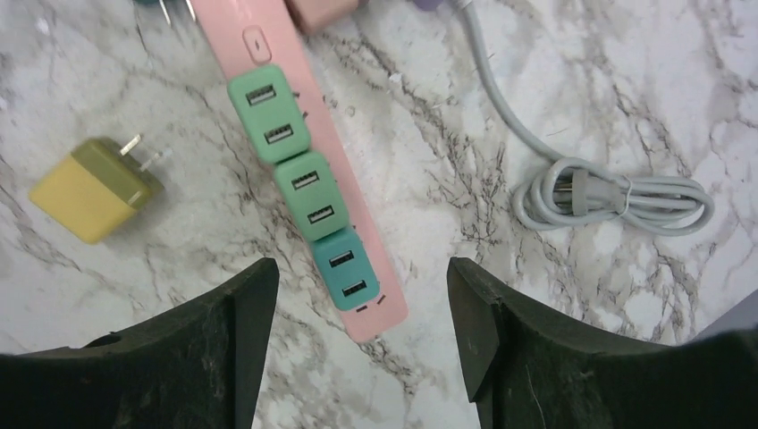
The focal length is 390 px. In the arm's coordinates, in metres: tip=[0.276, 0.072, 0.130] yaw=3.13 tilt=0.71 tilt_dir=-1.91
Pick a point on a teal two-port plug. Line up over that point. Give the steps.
Teal two-port plug: at (341, 258)
Spot straight below the gripper: (342, 235)
Error right in the image ≈ -0.001 m
Error up in the image ≈ -0.012 m
Image right, in the arm's axes = (cos(yaw), sin(yaw)) = (cos(3.13), sin(3.13)) = (-1.000, 0.012)
Image up, in the arm's axes = (-sin(yaw), cos(yaw)) = (-0.012, -1.000)
Move = error right × image right + error up × image up = -0.001 × (-1.000, 0.012) + (-0.012) × (-0.012, -1.000) = (0.001, 0.012) m
Goal = tip + move = (0.276, 0.072) + (0.001, 0.012) = (0.277, 0.084) m
Distance to move = √(0.001² + 0.012²) = 0.012 m
Lined up to begin with (within 0.02 m)? 0.012 < 0.02, so yes
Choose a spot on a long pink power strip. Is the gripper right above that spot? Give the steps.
Long pink power strip: at (248, 27)
Spot straight below the gripper: (342, 235)
Error right in the image ≈ -0.038 m
Error up in the image ≈ 0.104 m
Image right, in the arm's axes = (cos(yaw), sin(yaw)) = (cos(3.13), sin(3.13)) = (-1.000, 0.012)
Image up, in the arm's axes = (-sin(yaw), cos(yaw)) = (-0.012, -1.000)
Move = error right × image right + error up × image up = -0.038 × (-1.000, 0.012) + 0.104 × (-0.012, -1.000) = (0.037, -0.104) m
Goal = tip + move = (0.276, 0.072) + (0.037, -0.104) = (0.313, -0.032) m
Distance to move = √(0.037² + (-0.104)²) = 0.110 m
Lined up (within 0.02 m)? 0.110 ≥ 0.02, so no
